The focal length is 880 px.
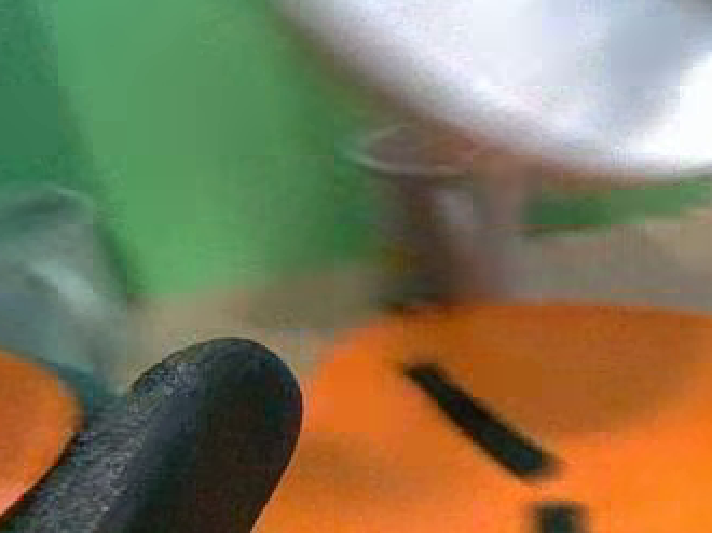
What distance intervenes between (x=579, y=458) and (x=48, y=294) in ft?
0.777

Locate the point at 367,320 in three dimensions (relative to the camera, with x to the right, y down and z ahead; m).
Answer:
(0.007, 0.028, 0.445)

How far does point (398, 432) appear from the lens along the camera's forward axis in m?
0.333

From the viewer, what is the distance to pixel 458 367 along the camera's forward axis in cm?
36.5

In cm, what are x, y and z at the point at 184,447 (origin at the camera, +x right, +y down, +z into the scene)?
(-1.4, 1.5, 7.6)

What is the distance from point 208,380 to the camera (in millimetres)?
84

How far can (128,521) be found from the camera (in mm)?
67

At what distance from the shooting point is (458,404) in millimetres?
343

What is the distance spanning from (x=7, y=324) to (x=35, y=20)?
149 millimetres

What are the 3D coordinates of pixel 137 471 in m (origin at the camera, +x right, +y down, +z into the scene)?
(-0.017, 0.016, 0.071)

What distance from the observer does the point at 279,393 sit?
0.100m

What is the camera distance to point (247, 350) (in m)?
0.095

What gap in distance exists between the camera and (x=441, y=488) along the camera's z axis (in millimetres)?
304

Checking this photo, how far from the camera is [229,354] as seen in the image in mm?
92
